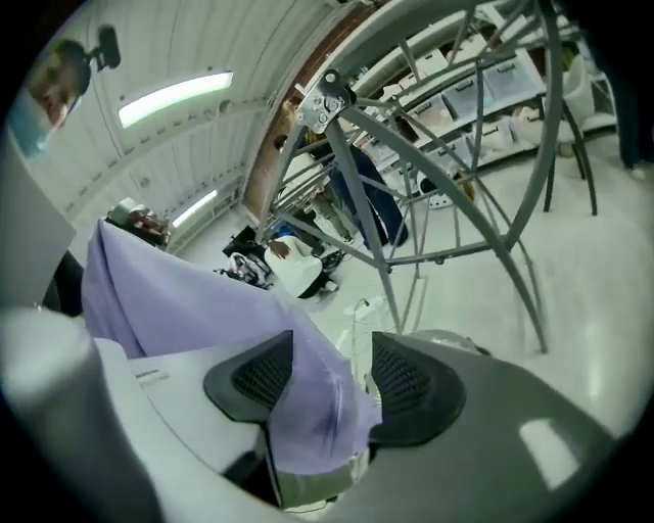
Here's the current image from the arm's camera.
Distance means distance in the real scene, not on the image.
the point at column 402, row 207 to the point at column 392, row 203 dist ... 85 cm
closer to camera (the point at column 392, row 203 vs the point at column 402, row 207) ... the point at column 392, row 203
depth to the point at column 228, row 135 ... 218 cm
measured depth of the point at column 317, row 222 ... 244 cm
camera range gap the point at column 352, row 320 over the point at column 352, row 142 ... 53 cm
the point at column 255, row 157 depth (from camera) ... 308 cm
